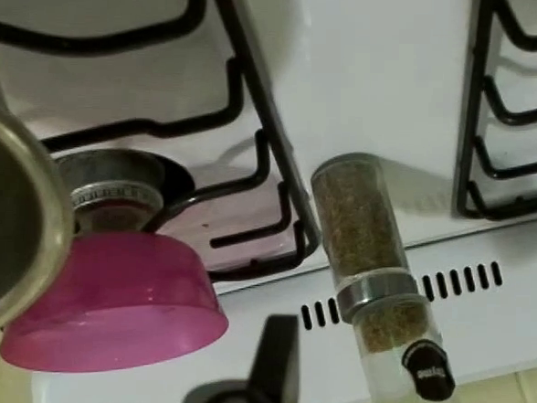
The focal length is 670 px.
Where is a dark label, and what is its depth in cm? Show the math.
Position in the image: (424, 359)
Edges: (415, 342), (444, 399)
Apparent size = √((444 − 415)² + (399 − 342)²) = 64 px
Physical size ≈ 3.2 cm
Depth = focal length × physical size / apparent size = 670 × 3.2 / 64 = 33.5 cm
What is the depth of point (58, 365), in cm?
40.0
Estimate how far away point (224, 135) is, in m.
0.37
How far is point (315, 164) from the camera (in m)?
0.41
